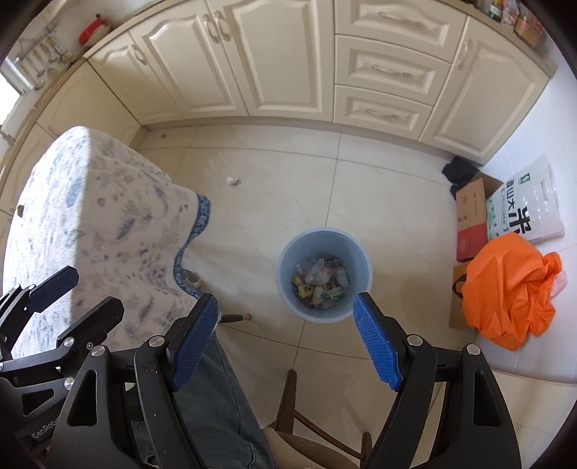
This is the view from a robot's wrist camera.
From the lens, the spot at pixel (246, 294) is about 80.4cm away.
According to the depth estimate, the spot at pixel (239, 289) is 81.3cm from the camera.
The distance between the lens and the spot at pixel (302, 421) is 44.3cm.
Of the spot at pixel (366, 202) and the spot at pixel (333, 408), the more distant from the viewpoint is the spot at pixel (366, 202).
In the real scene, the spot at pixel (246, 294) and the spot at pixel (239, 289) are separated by 3.4cm, point to point.
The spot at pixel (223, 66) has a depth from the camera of 67.7cm.
